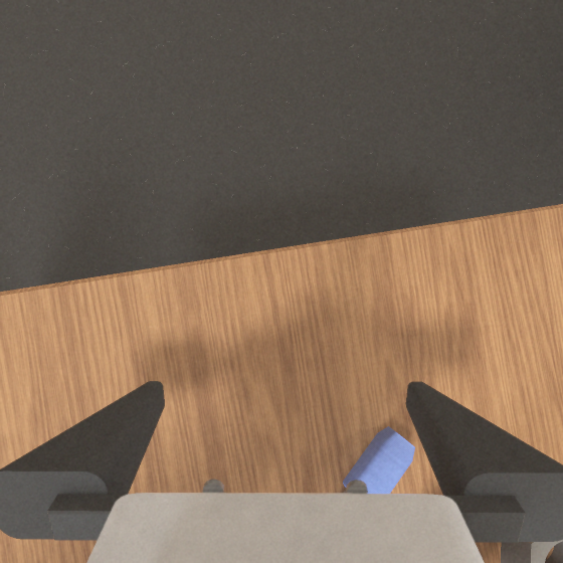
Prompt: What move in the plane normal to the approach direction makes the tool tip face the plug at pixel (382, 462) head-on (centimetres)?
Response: right 4.5 cm / down 5.1 cm

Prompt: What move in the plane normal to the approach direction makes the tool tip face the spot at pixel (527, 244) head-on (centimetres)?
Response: right 13.0 cm / up 3.7 cm

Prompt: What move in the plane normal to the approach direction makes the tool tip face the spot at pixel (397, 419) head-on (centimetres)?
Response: right 5.7 cm / down 4.2 cm

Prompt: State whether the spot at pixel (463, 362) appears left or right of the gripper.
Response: right

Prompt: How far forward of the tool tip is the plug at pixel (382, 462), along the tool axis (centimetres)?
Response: about 2.0 cm

